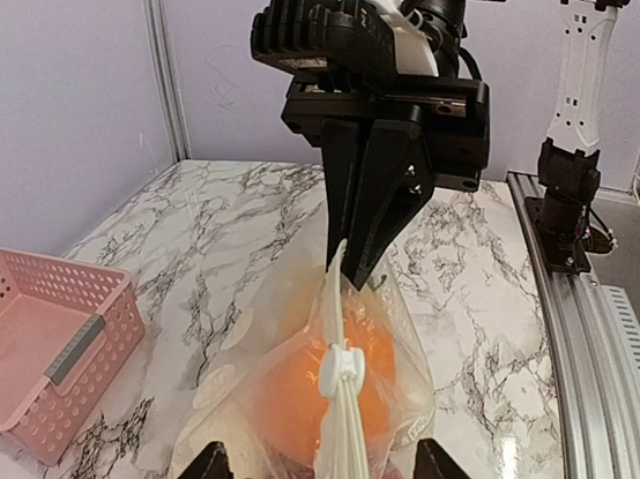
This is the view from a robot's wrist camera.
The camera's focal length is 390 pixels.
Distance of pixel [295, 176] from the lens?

Close to 73.0 cm.

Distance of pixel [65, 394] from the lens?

Close to 27.6 cm.

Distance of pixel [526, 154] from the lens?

Close to 68.0 cm.

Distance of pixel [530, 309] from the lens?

Close to 40.3 cm.

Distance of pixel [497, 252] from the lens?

Close to 50.0 cm.

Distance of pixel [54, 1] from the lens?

Close to 46.4 cm.

